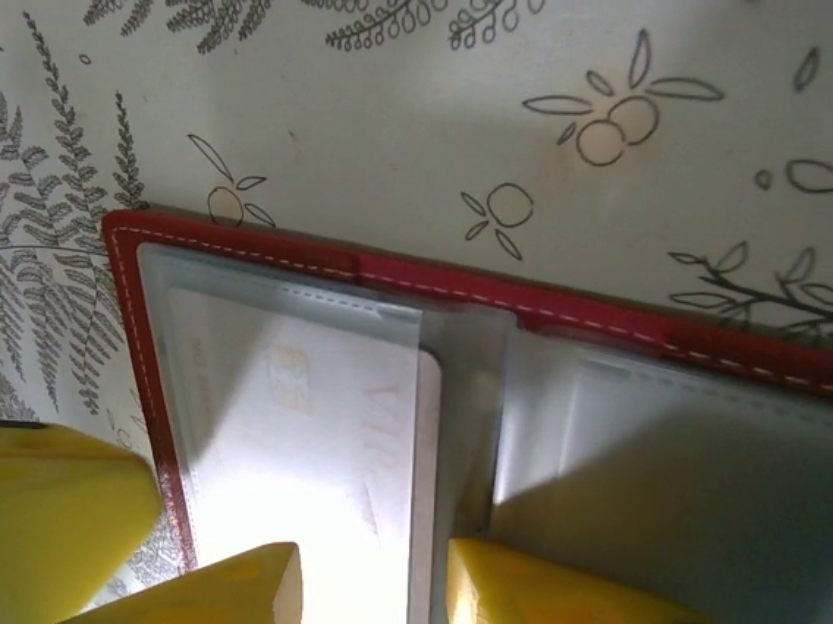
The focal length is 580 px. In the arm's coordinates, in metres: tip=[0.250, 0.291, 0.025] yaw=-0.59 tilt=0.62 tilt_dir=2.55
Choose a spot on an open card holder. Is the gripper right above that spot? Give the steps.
Open card holder: at (336, 264)
Spot straight below the gripper: (404, 537)
Gap right in the picture ≈ -0.013 m
Gap up in the picture ≈ 0.047 m
Picture right, in the arm's axes = (cos(yaw), sin(yaw)) = (cos(-0.59), sin(-0.59)) = (0.831, -0.556)
Picture up, in the arm's axes = (-sin(yaw), cos(yaw)) = (0.556, 0.831)
Move = gap right × picture right + gap up × picture up = -0.013 × (0.831, -0.556) + 0.047 × (0.556, 0.831) = (0.015, 0.046) m
New position = tip + move = (0.250, 0.291) + (0.015, 0.046) = (0.265, 0.337) m
Length of the move = √(0.015² + 0.046²) = 0.048 m
Lined up (within 0.02 m)? 0.048 ≥ 0.02, so no
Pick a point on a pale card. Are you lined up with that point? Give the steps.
Pale card: at (292, 425)
Spot straight below the gripper: (404, 537)
Gap right in the picture ≈ -0.023 m
Gap up in the picture ≈ 0.016 m
Picture right, in the arm's axes = (cos(yaw), sin(yaw)) = (cos(-0.59), sin(-0.59)) = (0.831, -0.556)
Picture up, in the arm's axes = (-sin(yaw), cos(yaw)) = (0.556, 0.831)
Move = gap right × picture right + gap up × picture up = -0.023 × (0.831, -0.556) + 0.016 × (0.556, 0.831) = (-0.010, 0.026) m
New position = tip + move = (0.250, 0.291) + (-0.010, 0.026) = (0.240, 0.317) m
Length of the move = √((-0.010)² + 0.026²) = 0.028 m
Lined up (within 0.02 m)? 0.028 ≥ 0.02, so no
